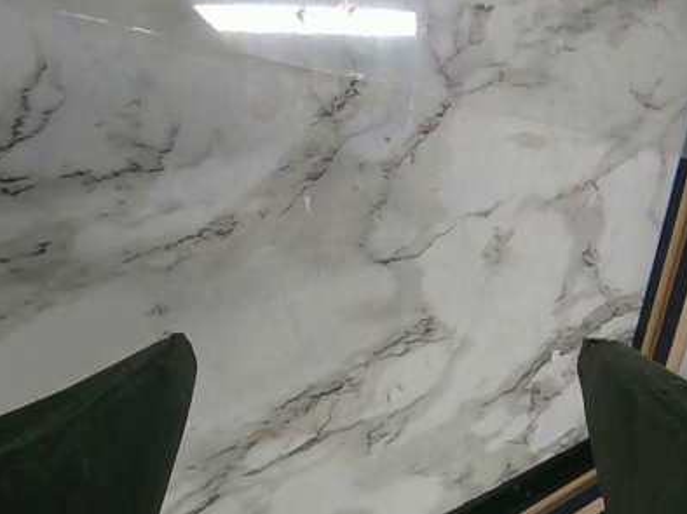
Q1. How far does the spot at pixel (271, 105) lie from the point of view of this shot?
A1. Roughly 7.2 inches.

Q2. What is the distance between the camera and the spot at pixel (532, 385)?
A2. Roughly 12.3 inches.

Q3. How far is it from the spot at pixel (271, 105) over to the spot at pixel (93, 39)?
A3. Roughly 1.8 inches.

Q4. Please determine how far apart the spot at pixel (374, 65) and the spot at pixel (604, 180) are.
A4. Roughly 5.1 inches.

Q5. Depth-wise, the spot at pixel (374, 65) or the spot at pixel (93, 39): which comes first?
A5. The spot at pixel (93, 39).

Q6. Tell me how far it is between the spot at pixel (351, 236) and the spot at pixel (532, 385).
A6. Roughly 5.7 inches.

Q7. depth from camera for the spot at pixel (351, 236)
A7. Roughly 8.5 inches.

